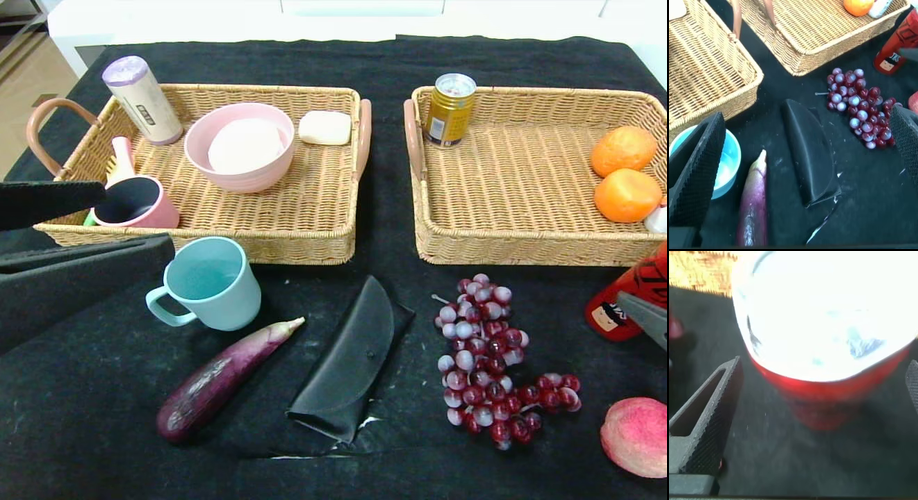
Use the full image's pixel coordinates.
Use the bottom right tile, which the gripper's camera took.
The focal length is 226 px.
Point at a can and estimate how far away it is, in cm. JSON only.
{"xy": [830, 341], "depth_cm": 5.8}
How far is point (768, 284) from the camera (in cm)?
6.2
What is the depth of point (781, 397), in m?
0.200
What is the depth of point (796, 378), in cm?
5.7
